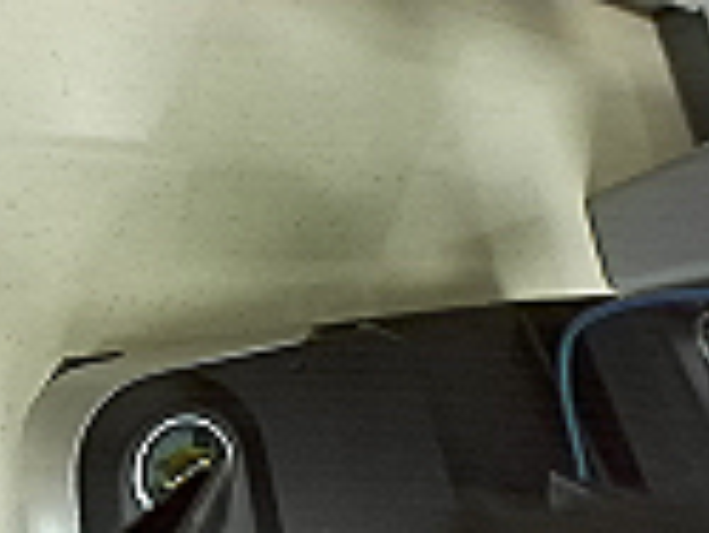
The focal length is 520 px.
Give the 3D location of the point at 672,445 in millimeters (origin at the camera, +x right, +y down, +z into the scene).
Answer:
(274, 156, 476)

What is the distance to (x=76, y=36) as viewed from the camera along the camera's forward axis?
0.60 m

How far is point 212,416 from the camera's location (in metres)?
0.28

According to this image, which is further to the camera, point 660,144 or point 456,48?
point 660,144

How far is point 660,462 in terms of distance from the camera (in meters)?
0.46

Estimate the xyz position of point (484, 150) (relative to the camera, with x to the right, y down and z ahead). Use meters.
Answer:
(0.228, -0.206, 0.936)

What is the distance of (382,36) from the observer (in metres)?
0.88

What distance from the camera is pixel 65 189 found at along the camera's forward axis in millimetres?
545

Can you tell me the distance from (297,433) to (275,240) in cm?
38.4

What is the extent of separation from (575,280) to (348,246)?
1.569 ft

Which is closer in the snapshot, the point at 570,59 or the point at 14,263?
the point at 14,263

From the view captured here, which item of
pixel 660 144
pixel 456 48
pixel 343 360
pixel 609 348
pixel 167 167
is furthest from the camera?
pixel 660 144

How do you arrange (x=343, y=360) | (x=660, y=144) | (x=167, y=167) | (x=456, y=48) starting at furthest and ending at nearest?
(x=660, y=144), (x=456, y=48), (x=167, y=167), (x=343, y=360)

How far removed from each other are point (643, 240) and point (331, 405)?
0.83m

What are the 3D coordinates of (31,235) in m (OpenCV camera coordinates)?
(-0.341, -0.033, 0.513)

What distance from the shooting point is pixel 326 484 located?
12.15 inches

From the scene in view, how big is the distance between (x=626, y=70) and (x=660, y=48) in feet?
0.74

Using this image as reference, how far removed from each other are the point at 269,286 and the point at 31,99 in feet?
1.14

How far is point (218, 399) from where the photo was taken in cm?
28.8

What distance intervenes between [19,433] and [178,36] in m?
0.52

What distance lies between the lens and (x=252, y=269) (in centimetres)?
63.6

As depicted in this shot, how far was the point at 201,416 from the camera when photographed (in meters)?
0.27

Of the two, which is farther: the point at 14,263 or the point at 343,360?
the point at 14,263
